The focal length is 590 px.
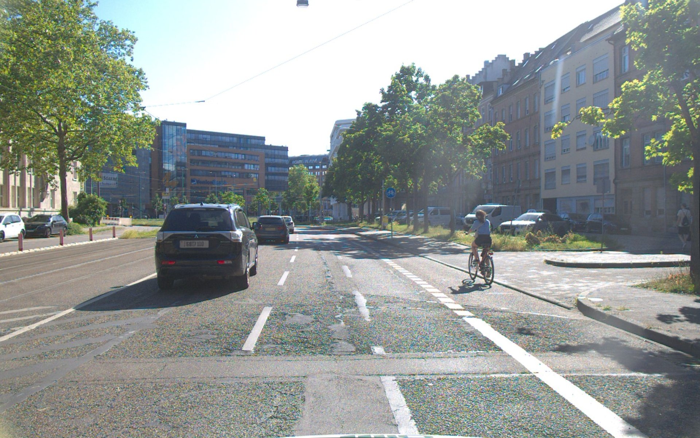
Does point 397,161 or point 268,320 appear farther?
point 397,161

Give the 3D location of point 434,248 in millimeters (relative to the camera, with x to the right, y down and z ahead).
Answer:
(3566, 1401, 26510)

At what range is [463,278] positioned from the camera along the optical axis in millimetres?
14687

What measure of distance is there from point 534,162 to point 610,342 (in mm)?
57560

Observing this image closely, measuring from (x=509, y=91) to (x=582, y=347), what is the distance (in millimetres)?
64551

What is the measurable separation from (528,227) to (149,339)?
84.0 ft

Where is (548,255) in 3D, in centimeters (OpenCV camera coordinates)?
(706, 139, 2155)

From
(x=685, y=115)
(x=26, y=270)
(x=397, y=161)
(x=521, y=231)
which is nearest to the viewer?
(x=685, y=115)

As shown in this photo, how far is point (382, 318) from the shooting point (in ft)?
29.4

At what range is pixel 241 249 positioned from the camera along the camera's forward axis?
35.8ft

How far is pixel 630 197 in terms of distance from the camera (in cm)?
4552

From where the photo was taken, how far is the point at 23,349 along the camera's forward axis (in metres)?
6.91

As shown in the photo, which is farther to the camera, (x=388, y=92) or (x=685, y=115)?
(x=388, y=92)

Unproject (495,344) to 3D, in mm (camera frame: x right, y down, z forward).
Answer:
(1740, 1533, 7327)

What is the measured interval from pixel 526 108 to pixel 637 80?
55.4 m

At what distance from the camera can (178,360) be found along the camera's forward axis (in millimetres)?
6435

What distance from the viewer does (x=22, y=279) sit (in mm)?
14429

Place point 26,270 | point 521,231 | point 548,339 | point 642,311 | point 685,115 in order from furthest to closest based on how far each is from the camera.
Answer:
point 521,231, point 26,270, point 685,115, point 642,311, point 548,339

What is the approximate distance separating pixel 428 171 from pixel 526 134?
33.0 meters

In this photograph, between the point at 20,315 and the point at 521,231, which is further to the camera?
the point at 521,231

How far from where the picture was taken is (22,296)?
1141cm

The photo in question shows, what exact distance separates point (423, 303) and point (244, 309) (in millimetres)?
3220

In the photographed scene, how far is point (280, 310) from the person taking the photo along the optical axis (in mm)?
9689
